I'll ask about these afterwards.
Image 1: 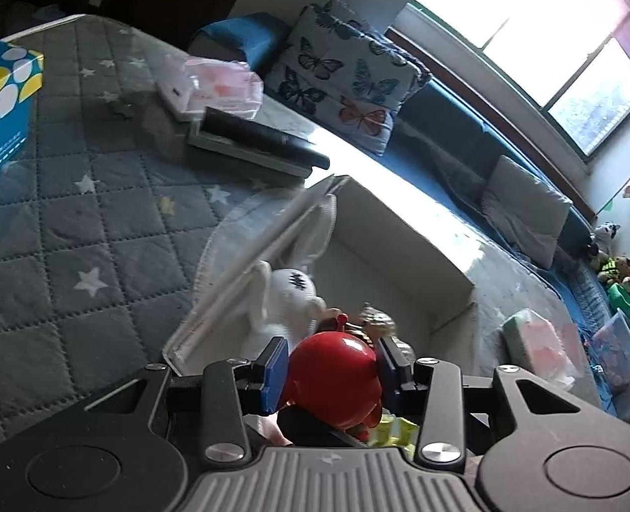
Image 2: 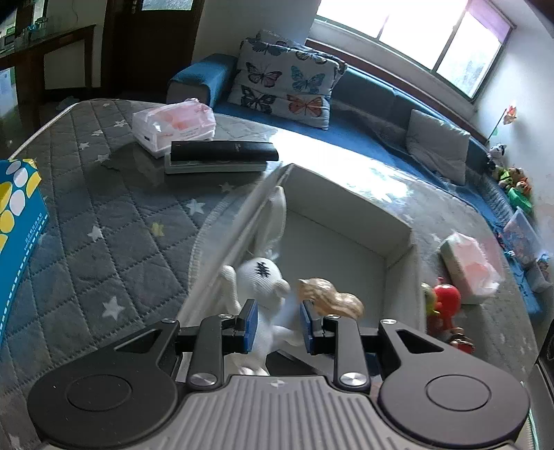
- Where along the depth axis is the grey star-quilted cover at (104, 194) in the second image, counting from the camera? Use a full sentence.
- The grey star-quilted cover at (104, 194) in the second image appears at a camera distance of 280 mm.
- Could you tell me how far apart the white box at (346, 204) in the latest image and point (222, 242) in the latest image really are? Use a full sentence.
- Taking depth into account, the white box at (346, 204) in the latest image and point (222, 242) in the latest image are 184 mm apart.
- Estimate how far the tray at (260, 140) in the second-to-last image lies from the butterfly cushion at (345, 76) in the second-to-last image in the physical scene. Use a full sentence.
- The real-world distance between the butterfly cushion at (345, 76) in the second-to-last image and the tray at (260, 140) in the second-to-last image is approximately 1241 mm.
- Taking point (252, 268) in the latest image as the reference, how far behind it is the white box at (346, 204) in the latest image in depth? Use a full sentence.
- The camera's distance to the white box at (346, 204) in the latest image is greater than its distance to point (252, 268) in the latest image by 102 mm.
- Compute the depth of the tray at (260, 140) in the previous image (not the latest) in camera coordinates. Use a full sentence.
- The tray at (260, 140) in the previous image (not the latest) is at a depth of 400 mm.
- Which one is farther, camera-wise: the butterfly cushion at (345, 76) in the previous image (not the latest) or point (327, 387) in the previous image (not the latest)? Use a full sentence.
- Between point (327, 387) in the previous image (not the latest) and the butterfly cushion at (345, 76) in the previous image (not the latest), the one that lies farther from the camera is the butterfly cushion at (345, 76) in the previous image (not the latest).
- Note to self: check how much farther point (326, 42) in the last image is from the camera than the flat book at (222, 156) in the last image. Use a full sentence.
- Relative to the flat book at (222, 156) in the last image, point (326, 42) in the last image is further back by 1376 mm.
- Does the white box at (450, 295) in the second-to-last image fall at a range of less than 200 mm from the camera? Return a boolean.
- false
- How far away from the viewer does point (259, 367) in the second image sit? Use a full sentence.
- The range from the camera to point (259, 367) in the second image is 178 mm.
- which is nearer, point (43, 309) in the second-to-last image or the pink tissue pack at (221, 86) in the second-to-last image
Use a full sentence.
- Out of point (43, 309) in the second-to-last image and the pink tissue pack at (221, 86) in the second-to-last image, closest to the camera is point (43, 309) in the second-to-last image.
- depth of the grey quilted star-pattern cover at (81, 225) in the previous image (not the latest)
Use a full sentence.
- The grey quilted star-pattern cover at (81, 225) in the previous image (not the latest) lies at roughly 246 mm from the camera.
